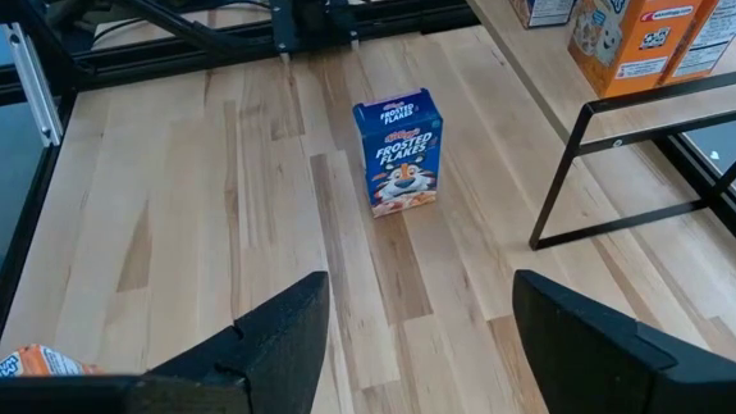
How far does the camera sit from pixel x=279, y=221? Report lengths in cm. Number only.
46.1

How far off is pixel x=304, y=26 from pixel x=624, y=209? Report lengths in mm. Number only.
501

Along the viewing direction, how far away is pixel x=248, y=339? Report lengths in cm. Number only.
6.9

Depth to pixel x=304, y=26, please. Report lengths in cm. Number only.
63.1

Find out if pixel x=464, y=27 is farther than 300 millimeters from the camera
yes

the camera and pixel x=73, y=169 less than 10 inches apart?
no

